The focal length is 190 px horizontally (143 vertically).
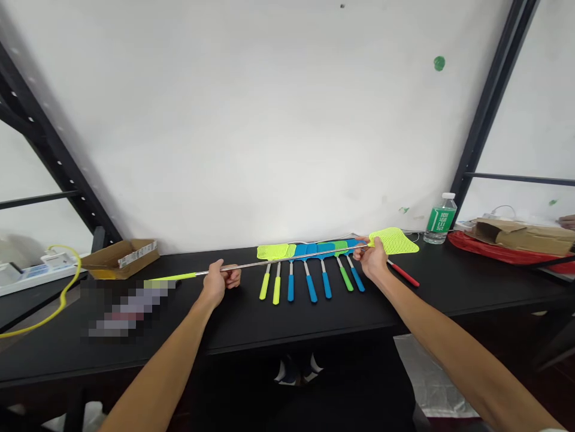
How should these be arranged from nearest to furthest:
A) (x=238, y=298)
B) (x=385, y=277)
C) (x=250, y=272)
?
1. (x=385, y=277)
2. (x=238, y=298)
3. (x=250, y=272)

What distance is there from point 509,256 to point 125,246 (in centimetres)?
113.9

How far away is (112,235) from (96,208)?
11.8cm

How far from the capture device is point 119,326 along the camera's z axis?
0.45m

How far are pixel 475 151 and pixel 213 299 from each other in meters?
0.90

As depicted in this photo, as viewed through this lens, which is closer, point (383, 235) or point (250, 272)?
point (383, 235)

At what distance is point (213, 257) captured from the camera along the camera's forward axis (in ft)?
2.19

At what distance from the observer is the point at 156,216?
2.153 feet

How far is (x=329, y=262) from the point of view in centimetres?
54.8

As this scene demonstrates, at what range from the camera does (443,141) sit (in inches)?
21.20

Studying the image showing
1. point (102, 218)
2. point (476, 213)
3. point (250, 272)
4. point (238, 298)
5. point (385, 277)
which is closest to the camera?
point (385, 277)

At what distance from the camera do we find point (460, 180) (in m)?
0.59

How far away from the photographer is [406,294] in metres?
0.34

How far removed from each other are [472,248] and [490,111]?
533mm

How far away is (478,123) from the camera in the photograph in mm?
504

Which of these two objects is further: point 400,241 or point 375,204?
point 375,204

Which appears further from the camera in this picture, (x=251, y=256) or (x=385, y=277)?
(x=251, y=256)

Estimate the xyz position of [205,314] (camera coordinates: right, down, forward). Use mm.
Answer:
(-147, 238, 369)

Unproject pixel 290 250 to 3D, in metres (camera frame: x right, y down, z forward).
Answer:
(0.013, 0.153, 0.636)

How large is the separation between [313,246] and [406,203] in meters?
0.41

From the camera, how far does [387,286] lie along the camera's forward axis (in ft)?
1.20

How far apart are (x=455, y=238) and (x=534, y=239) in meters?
0.17

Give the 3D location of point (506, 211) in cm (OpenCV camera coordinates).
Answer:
(80.2, -2.1, 60.4)
